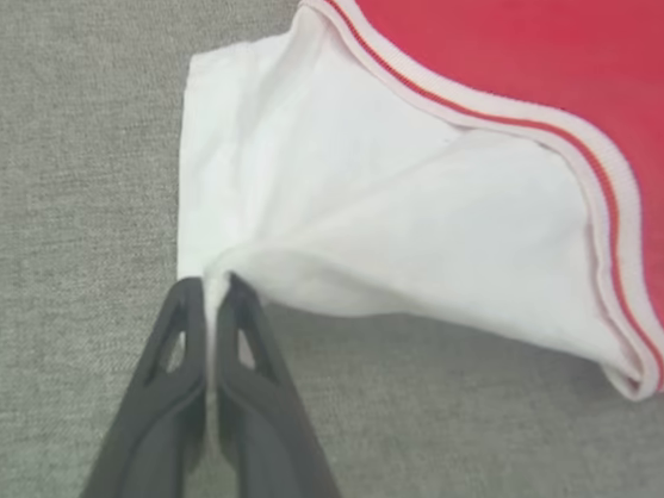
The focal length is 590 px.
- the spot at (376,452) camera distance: 14.5 cm
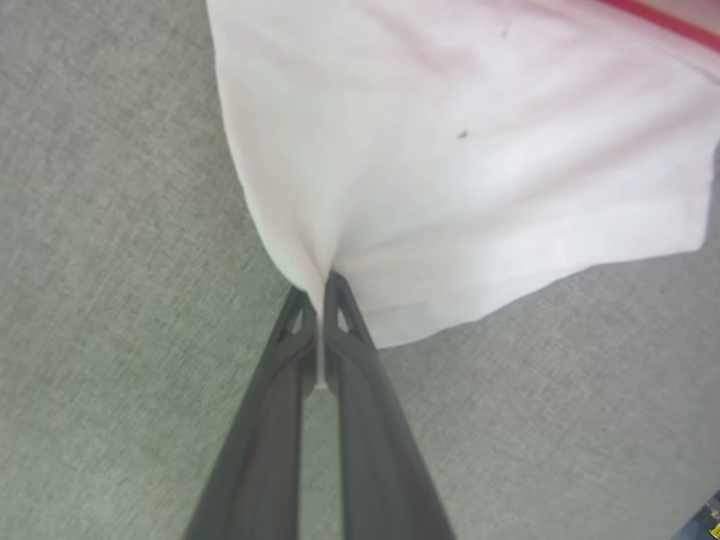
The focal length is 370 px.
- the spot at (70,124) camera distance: 9.0 cm
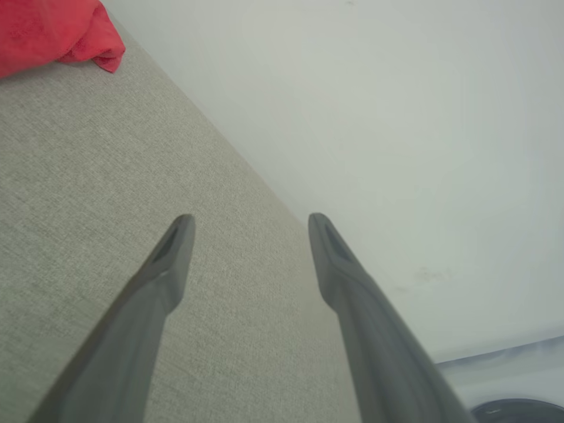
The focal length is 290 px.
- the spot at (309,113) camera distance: 59.5 cm
